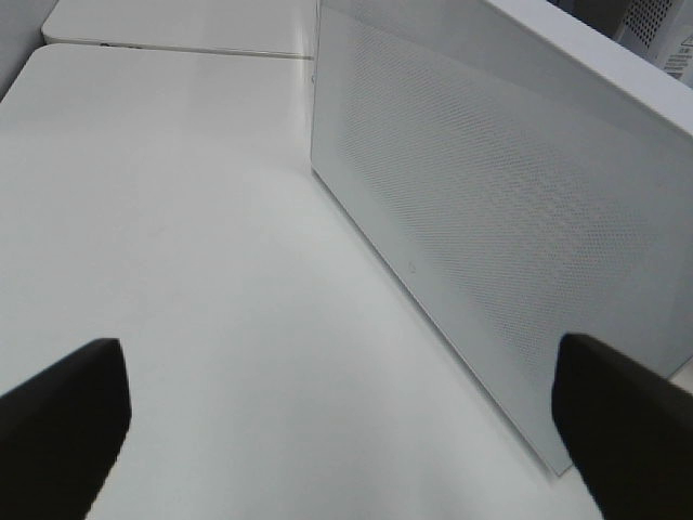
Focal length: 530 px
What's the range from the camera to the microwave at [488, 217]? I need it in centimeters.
32.1 centimetres.
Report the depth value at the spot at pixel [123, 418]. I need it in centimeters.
11.8 centimetres.
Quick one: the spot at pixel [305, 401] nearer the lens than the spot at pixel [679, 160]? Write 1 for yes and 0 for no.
0
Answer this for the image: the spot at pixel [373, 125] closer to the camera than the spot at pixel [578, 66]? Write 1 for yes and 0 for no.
0
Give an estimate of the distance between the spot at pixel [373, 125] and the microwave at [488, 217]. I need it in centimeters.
12.7 centimetres.
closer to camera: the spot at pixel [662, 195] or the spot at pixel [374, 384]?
The spot at pixel [662, 195].
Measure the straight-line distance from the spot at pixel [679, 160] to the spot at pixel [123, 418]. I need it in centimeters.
21.1 centimetres.
